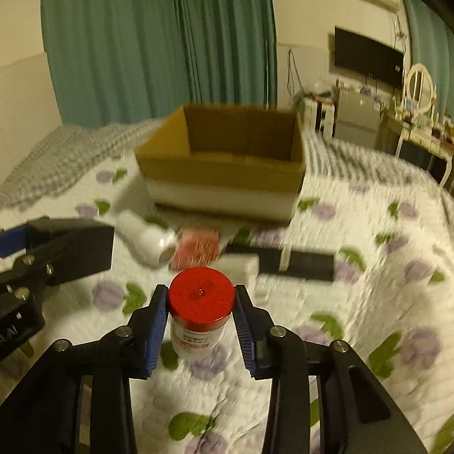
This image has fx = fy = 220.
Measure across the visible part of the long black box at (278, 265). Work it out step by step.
True span ≈ 3.3 cm
Endpoints: (277, 276), (280, 249)
Span in the image = √((280 − 277)² + (276 − 249)²) = 27 px
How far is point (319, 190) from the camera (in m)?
0.341
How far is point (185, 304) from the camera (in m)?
0.102
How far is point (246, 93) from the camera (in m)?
1.829
